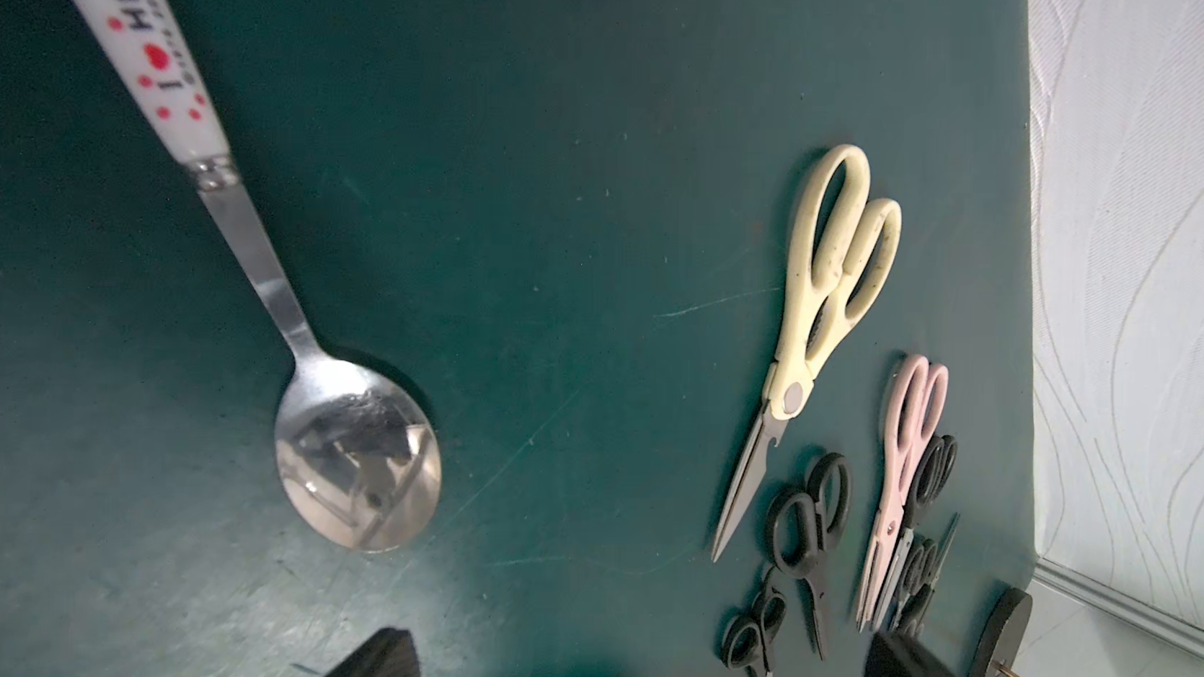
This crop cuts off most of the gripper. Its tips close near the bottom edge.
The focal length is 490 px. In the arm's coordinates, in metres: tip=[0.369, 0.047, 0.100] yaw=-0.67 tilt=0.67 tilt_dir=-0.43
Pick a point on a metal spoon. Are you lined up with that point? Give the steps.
Metal spoon: pixel (355, 434)
Where the gripper would land if it went straight down: (485, 482)
Gap right in the picture ≈ -0.034 m
Gap up in the picture ≈ 0.029 m
Picture right, in the arm's axes = (cos(yaw), sin(yaw)) = (cos(-0.67), sin(-0.67)) = (0.784, -0.621)
Picture up, in the arm's axes = (-sin(yaw), cos(yaw)) = (0.621, 0.784)
Move = gap right × picture right + gap up × picture up = -0.034 × (0.784, -0.621) + 0.029 × (0.621, 0.784) = (-0.009, 0.044) m
New position = tip + move = (0.369, 0.047) + (-0.009, 0.044) = (0.360, 0.091) m
Length of the move = √((-0.009)² + 0.044²) = 0.045 m
Lined up (within 0.02 m)? 0.045 ≥ 0.02, so no
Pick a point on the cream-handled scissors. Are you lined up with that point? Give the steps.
Cream-handled scissors: pixel (830, 296)
Where the gripper would land if it went straight down: (485, 482)
Gap right in the picture ≈ 0.174 m
Gap up in the picture ≈ 0.042 m
Picture right, in the arm's axes = (cos(yaw), sin(yaw)) = (cos(-0.67), sin(-0.67)) = (0.784, -0.621)
Picture up, in the arm's axes = (-sin(yaw), cos(yaw)) = (0.621, 0.784)
Move = gap right × picture right + gap up × picture up = 0.174 × (0.784, -0.621) + 0.042 × (0.621, 0.784) = (0.162, -0.075) m
New position = tip + move = (0.369, 0.047) + (0.162, -0.075) = (0.531, -0.028) m
Length of the move = √(0.162² + (-0.075)²) = 0.179 m
Lined up (within 0.02 m)? 0.179 ≥ 0.02, so no
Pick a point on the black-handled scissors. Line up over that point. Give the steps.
Black-handled scissors: pixel (820, 518)
Where the gripper would land if it went straight down: (485, 482)
Gap right in the picture ≈ 0.189 m
Gap up in the picture ≈ -0.081 m
Picture right, in the arm's axes = (cos(yaw), sin(yaw)) = (cos(-0.67), sin(-0.67)) = (0.784, -0.621)
Picture up, in the arm's axes = (-sin(yaw), cos(yaw)) = (0.621, 0.784)
Move = gap right × picture right + gap up × picture up = 0.189 × (0.784, -0.621) + (-0.081) × (0.621, 0.784) = (0.098, -0.181) m
New position = tip + move = (0.369, 0.047) + (0.098, -0.181) = (0.467, -0.134) m
Length of the move = √(0.098² + (-0.181)²) = 0.206 m
Lined up before moving (within 0.02 m)? 0.206 ≥ 0.02, so no
